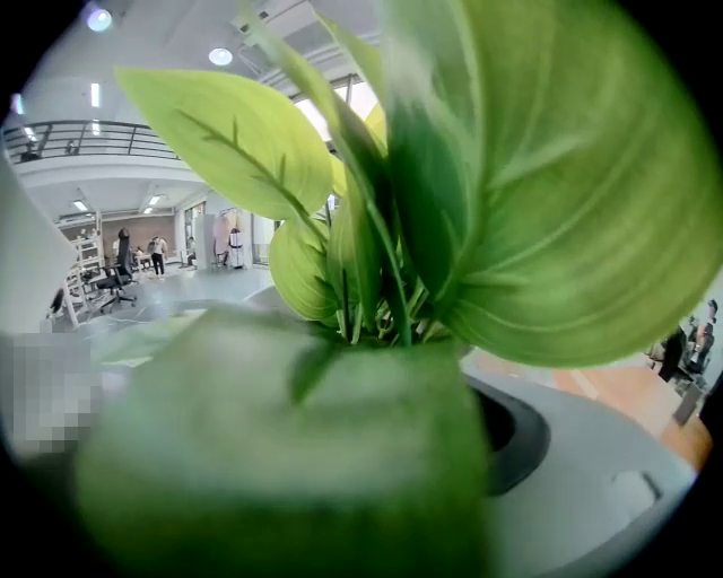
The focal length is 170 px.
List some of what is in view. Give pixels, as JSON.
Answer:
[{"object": "pot", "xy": [526, 436]}]

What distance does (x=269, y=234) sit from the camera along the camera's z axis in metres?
3.834
